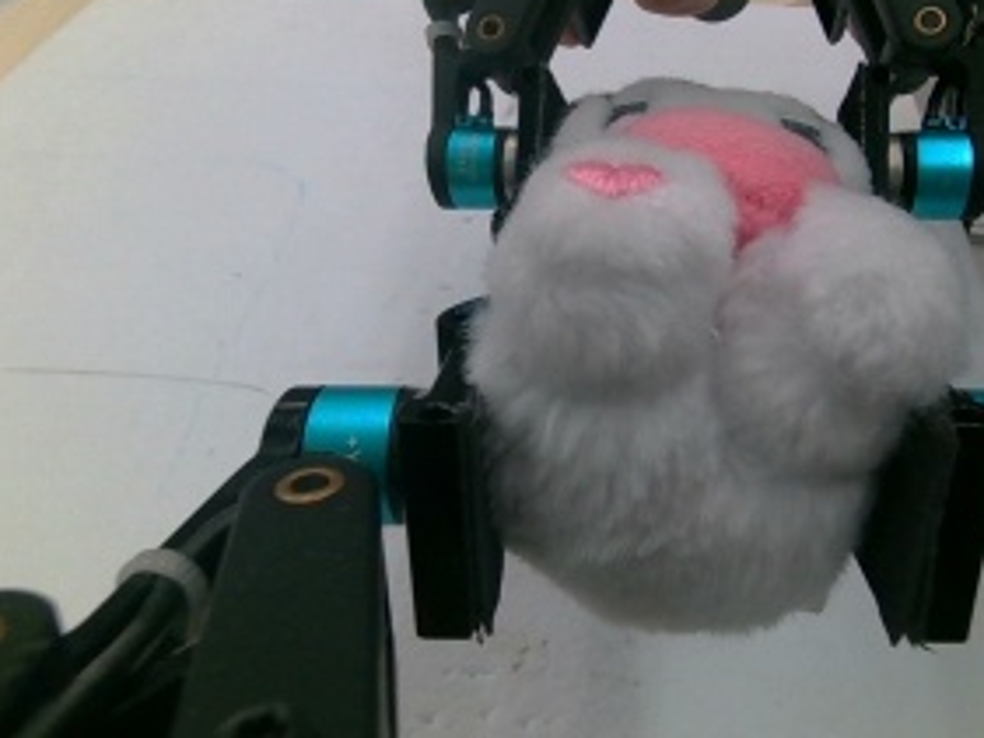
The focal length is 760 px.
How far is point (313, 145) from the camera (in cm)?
37.9
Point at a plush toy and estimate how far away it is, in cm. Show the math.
Position in the image: (719, 327)
Opposite edges: (499, 245), (880, 460)
Size in the image = √((880 - 499)² + (460 - 245)²) = 437 px
Real size ≈ 4.5 cm
Distance from the camera = focal length × real size / size in the image = 760 × 4.5 / 437 = 7.8 cm
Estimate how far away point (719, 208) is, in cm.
8.0
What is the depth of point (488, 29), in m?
0.133
